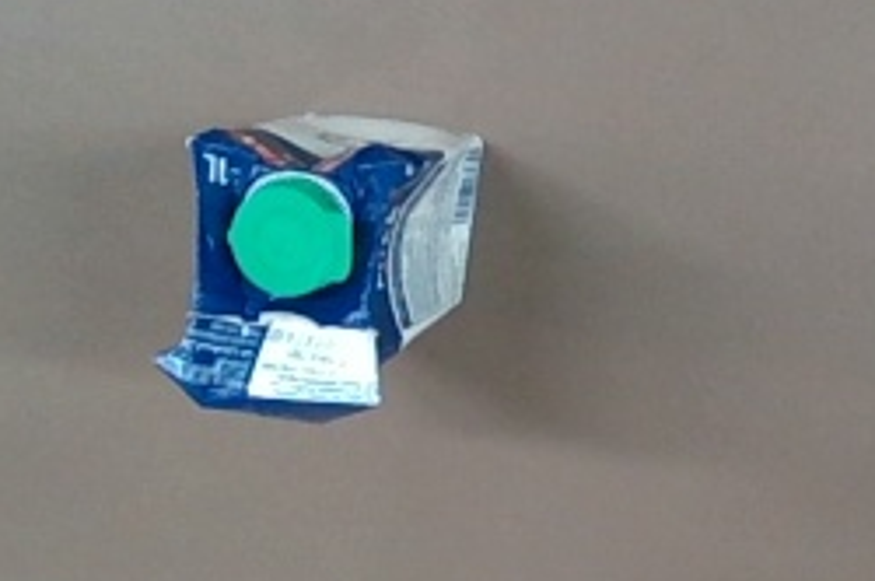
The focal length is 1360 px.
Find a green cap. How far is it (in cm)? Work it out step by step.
Pixel: (292, 218)
Endpoints: (229, 234), (351, 234)
Size in the image = 351 − 229 = 122 px
True size ≈ 3.4 cm
Depth = focal length × true size / size in the image = 1360 × 3.4 / 122 = 37.9 cm
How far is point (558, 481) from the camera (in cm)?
58.0
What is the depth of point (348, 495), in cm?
58.2
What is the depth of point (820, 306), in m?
0.567
